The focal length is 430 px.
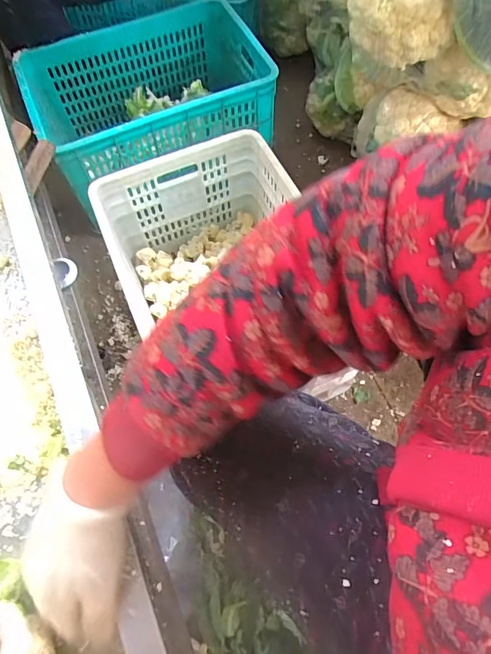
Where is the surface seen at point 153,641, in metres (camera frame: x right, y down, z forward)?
(-0.076, 0.260, 0.360)

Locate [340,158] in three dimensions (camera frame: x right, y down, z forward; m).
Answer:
(0.266, -0.472, 1.188)

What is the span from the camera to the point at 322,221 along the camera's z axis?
24.4 cm

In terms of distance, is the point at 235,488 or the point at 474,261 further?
the point at 235,488

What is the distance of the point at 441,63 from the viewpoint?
2.322 feet

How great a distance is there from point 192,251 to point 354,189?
0.788 m

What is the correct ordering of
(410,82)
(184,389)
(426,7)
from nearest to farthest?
(184,389), (426,7), (410,82)

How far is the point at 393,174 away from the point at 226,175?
0.748m

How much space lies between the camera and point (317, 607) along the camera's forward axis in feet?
1.105

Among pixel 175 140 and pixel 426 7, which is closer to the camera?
pixel 426 7

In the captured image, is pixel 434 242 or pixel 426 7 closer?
pixel 434 242

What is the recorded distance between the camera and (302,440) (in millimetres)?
378

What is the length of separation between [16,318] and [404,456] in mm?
507

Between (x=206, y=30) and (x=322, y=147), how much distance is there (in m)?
0.416

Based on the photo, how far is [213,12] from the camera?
3.377 ft

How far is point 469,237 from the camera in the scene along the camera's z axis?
18.8 centimetres

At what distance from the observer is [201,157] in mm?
855

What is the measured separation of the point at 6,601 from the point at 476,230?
0.444m

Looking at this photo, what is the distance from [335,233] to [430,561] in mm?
170

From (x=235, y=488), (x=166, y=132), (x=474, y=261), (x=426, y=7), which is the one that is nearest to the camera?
(x=474, y=261)

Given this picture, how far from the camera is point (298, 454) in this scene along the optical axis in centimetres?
37.1

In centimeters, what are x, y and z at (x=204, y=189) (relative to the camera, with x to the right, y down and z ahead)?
(-8.9, -30.1, 93.5)

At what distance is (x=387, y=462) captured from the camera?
0.400 metres
